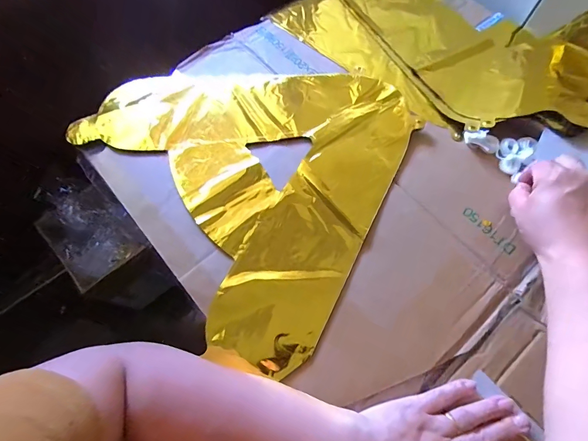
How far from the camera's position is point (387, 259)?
355mm

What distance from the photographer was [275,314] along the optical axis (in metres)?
0.356

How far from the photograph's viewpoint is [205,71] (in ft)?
1.543

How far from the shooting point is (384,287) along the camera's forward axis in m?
0.347

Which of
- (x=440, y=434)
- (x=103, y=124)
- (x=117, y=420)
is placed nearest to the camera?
(x=117, y=420)

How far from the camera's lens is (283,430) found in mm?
261

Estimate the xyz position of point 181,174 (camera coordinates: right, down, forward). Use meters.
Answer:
(-0.133, -0.054, 0.401)

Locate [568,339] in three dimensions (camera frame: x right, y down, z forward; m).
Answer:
(0.200, 0.087, 0.247)

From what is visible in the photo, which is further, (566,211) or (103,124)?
(103,124)

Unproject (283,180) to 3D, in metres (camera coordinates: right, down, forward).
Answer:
(-0.012, -0.045, 0.388)

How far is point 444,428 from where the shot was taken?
0.943 ft

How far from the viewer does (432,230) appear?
0.367m

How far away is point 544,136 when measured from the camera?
0.393 metres

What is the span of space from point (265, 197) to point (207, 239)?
0.261 feet

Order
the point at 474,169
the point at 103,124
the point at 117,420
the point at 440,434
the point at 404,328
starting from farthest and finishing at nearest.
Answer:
1. the point at 103,124
2. the point at 474,169
3. the point at 404,328
4. the point at 440,434
5. the point at 117,420

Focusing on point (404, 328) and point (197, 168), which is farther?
point (197, 168)

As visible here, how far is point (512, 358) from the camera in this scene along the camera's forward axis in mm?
323

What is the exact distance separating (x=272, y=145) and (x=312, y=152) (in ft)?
0.166

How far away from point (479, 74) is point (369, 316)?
34.6 cm

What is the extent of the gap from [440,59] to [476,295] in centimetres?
31.7

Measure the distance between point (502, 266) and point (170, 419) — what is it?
337mm

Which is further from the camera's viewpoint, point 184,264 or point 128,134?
point 128,134

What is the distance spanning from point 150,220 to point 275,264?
0.155 m
